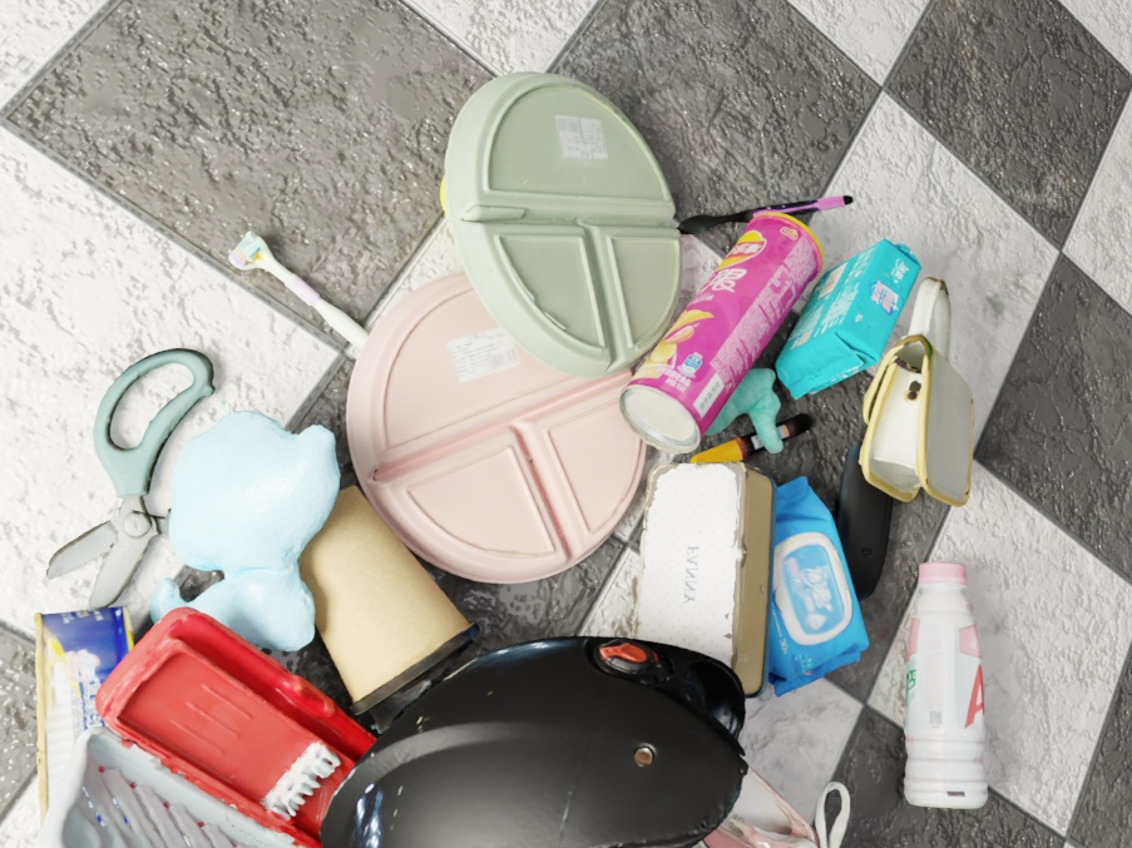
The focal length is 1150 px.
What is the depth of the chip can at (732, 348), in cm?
89.0
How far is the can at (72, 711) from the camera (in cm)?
65.5
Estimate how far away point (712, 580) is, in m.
0.814
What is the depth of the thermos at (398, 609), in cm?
74.0
